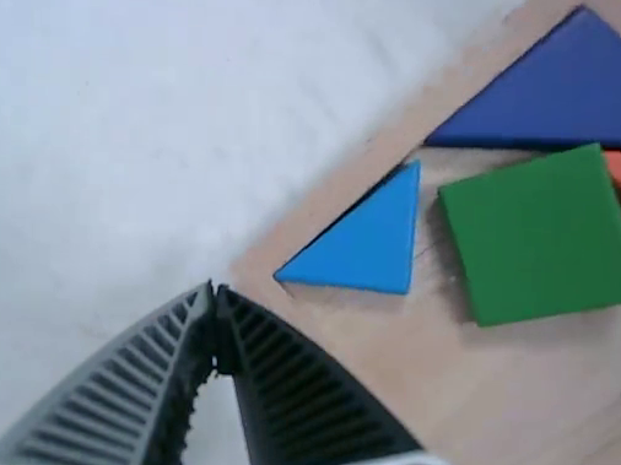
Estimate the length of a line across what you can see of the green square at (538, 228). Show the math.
Real span: about 3.3 cm
Opposite edges: (521, 164), (562, 312)
Span in pixels = sqrt((562 - 521)^2 + (312 - 164)^2) = 154 px
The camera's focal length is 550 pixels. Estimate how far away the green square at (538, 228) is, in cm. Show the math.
Depth = focal length * real span / span in pixels = 550 * 3.3 / 154 = 11.8 cm
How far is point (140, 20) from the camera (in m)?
0.166
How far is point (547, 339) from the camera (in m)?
0.130
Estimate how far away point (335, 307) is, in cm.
14.3
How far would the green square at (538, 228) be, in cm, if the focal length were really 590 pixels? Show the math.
Depth = focal length * real span / span in pixels = 590 * 3.3 / 154 = 12.6 cm
